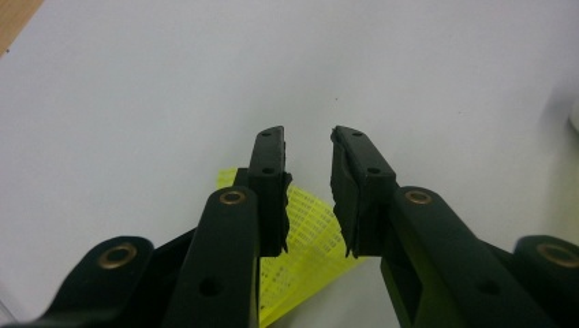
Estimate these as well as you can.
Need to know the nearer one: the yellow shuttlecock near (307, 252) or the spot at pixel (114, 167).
the yellow shuttlecock near (307, 252)

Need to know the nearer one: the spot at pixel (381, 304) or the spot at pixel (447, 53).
the spot at pixel (381, 304)

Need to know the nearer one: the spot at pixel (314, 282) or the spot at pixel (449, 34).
the spot at pixel (314, 282)

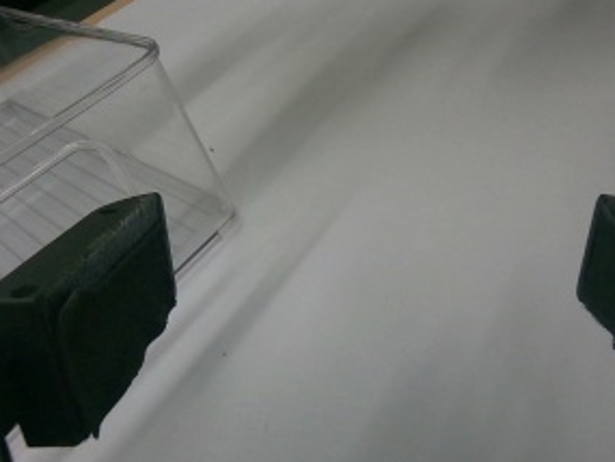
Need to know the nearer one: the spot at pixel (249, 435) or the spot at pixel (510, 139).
the spot at pixel (249, 435)

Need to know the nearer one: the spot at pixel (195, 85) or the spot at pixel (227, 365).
the spot at pixel (227, 365)

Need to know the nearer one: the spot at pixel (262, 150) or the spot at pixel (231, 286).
the spot at pixel (231, 286)

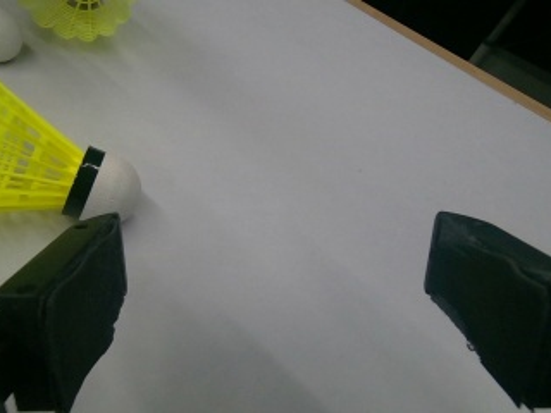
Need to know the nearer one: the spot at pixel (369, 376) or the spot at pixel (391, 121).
the spot at pixel (369, 376)

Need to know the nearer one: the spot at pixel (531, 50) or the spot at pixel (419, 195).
the spot at pixel (419, 195)

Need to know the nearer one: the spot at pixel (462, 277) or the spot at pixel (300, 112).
the spot at pixel (462, 277)

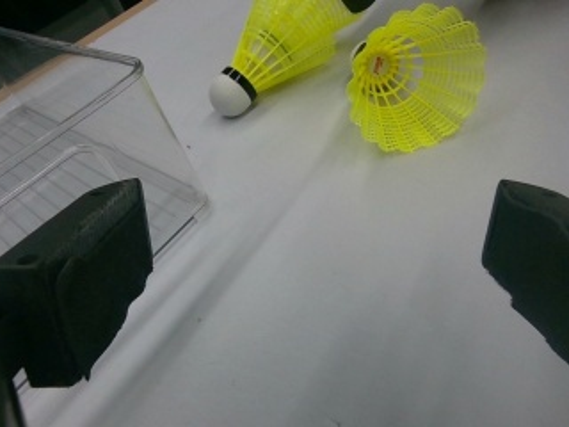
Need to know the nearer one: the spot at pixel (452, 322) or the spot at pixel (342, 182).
the spot at pixel (452, 322)

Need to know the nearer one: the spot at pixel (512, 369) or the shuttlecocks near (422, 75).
the spot at pixel (512, 369)

